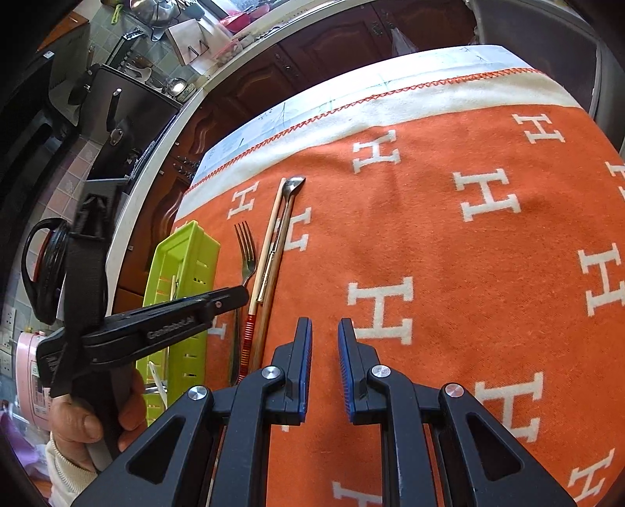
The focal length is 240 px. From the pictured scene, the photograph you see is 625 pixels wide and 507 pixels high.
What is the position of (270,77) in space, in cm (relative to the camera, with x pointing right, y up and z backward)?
(-20.0, 73.4, -68.6)

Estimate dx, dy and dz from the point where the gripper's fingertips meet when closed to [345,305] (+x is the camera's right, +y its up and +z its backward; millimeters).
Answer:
(15, 10, -40)

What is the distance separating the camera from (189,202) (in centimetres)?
39.3

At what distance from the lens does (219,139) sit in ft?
2.489

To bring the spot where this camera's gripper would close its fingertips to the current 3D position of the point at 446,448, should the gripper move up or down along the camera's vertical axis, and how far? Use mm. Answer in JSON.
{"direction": "down", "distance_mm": 17}

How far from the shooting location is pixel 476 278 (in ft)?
0.424

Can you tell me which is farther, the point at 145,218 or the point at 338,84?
the point at 145,218

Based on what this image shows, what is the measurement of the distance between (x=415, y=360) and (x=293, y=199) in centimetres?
18.4

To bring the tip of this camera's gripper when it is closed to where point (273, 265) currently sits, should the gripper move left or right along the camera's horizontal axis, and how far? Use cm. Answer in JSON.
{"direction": "left", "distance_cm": 4.6}

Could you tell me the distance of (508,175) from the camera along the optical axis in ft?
0.439

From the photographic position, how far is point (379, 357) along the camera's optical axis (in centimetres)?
14.4

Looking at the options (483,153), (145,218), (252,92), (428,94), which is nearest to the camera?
(483,153)

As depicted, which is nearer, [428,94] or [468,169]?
[468,169]

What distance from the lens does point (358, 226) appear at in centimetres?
18.6

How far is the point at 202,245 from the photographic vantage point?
252 millimetres

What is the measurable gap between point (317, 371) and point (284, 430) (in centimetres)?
6.0

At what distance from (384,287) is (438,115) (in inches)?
7.23

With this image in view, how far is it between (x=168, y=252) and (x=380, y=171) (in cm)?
30.9

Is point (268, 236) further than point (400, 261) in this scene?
Yes

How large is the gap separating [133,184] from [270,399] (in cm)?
71.6

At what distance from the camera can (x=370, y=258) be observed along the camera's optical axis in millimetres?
172

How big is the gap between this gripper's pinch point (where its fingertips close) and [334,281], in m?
0.058

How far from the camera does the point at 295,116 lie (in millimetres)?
322

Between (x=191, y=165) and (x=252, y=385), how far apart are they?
0.765 meters

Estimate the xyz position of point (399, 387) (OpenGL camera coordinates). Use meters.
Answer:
(0.025, -0.039, -0.069)

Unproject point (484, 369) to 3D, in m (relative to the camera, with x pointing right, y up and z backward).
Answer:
(0.095, -0.059, -0.108)

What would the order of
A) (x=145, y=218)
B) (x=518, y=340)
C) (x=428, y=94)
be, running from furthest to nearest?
(x=145, y=218) → (x=428, y=94) → (x=518, y=340)
